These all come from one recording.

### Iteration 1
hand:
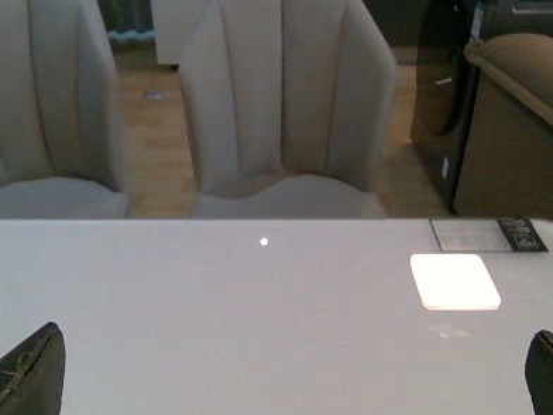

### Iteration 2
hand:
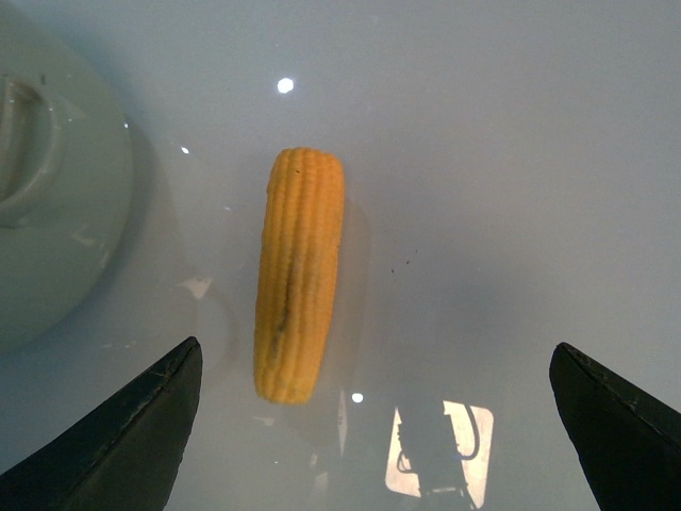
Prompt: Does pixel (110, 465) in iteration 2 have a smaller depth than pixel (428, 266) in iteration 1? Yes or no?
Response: yes

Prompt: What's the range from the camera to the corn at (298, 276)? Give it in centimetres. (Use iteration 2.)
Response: 24.4

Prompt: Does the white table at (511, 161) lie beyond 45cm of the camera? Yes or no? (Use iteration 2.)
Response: no

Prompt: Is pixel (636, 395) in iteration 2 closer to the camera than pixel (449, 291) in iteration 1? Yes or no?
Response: yes

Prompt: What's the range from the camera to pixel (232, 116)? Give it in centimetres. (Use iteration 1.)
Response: 117.4

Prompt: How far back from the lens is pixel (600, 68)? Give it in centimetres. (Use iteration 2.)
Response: 29.4

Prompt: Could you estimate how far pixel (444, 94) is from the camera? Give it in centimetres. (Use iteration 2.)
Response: 30.6

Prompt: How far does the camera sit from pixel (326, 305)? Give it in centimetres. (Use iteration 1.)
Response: 64.6

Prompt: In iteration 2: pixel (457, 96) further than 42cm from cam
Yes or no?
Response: no

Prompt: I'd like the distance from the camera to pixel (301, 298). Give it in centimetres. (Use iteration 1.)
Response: 65.5

